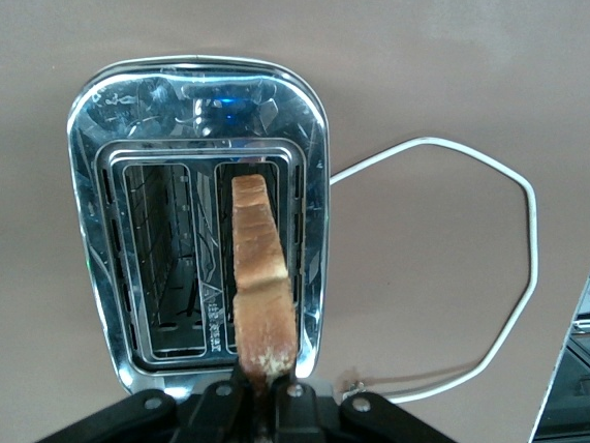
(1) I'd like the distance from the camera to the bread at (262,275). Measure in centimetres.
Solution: 14.1 cm
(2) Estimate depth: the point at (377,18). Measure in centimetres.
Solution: 37.9 cm
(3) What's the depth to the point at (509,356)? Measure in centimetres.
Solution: 57.2 cm
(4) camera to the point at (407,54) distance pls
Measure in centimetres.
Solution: 39.5 cm
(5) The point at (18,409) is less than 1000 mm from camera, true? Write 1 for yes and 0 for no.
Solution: 1
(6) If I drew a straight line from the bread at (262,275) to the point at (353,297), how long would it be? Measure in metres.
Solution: 0.376 m
